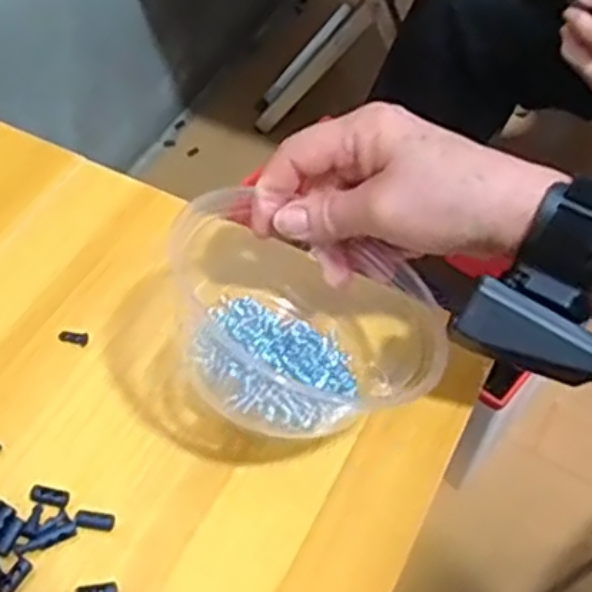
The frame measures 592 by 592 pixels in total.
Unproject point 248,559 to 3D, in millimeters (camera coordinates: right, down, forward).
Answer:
(-24, 127, 406)

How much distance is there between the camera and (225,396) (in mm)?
380

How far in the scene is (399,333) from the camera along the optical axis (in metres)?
0.479

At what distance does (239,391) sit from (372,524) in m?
0.100

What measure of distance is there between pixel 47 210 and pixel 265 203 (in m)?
0.177

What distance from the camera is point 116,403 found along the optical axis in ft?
1.462

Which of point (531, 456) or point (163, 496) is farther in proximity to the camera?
point (531, 456)

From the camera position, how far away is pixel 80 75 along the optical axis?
989mm

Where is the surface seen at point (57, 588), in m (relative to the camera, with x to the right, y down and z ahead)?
(-0.112, 0.136, 0.387)

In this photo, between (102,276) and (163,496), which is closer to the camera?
(163,496)

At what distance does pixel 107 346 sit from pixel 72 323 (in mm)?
27

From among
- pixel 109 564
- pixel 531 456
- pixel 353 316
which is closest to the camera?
pixel 109 564

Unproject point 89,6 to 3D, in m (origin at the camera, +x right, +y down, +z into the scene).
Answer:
(-0.246, -0.344, 0.951)

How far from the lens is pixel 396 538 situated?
1.368 feet

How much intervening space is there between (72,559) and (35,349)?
123 millimetres

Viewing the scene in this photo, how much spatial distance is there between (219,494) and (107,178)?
0.774ft

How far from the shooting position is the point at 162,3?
4.367 ft

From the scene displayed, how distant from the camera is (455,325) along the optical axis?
1.268 feet

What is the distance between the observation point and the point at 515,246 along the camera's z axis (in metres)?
0.387

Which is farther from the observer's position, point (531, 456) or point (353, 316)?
point (531, 456)

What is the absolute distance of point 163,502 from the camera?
417 mm

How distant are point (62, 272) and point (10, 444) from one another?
11.4cm

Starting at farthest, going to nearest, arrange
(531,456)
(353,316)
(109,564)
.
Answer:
(531,456) → (353,316) → (109,564)
